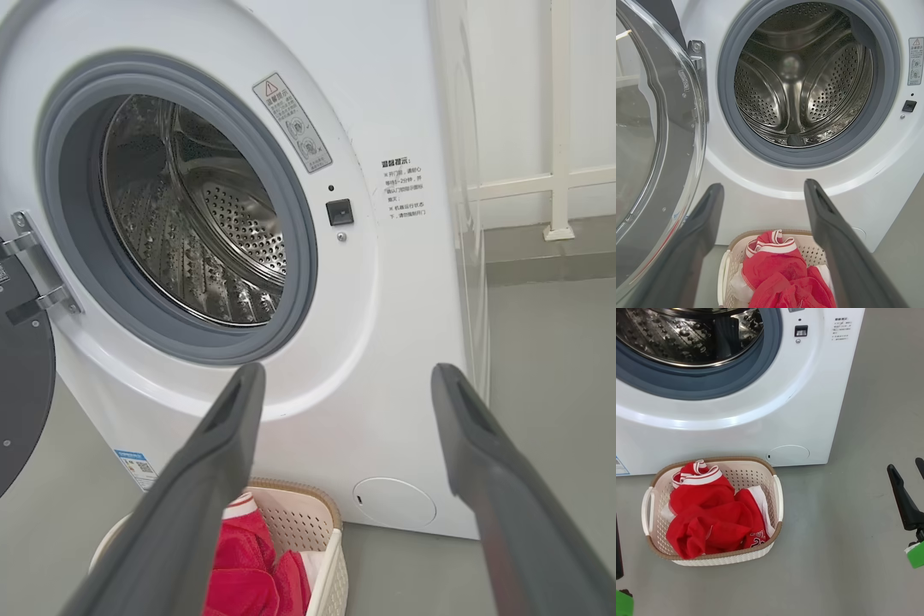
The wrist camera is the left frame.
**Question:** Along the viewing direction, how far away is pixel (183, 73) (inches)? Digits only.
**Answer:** 14.0

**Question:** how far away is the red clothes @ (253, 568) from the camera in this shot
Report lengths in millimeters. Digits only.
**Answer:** 468

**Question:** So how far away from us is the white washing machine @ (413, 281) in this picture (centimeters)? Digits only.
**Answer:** 35.7

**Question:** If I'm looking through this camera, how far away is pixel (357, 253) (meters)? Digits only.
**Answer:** 0.383

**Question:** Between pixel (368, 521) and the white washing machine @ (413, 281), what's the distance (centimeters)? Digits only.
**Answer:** 37.2

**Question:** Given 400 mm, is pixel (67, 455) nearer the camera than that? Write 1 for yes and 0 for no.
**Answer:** 0

